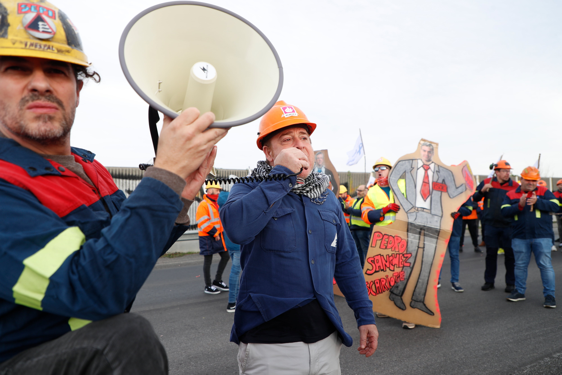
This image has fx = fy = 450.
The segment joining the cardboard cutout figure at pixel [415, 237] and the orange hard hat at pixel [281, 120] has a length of nine feet.
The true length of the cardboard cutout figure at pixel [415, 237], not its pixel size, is six feet.
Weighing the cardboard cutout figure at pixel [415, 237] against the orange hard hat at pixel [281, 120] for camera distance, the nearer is the orange hard hat.
